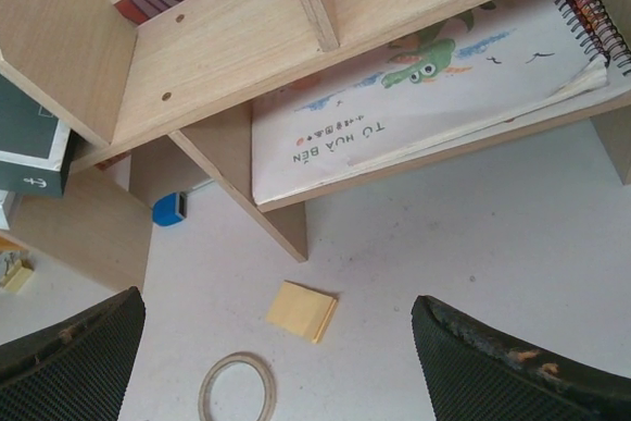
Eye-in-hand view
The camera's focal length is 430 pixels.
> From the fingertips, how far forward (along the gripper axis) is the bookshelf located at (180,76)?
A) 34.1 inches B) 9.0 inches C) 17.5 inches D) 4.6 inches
B
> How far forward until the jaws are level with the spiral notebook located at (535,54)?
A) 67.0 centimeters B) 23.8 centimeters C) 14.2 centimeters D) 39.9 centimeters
B
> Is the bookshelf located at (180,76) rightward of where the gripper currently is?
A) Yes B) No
B
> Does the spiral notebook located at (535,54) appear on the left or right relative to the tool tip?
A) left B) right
B
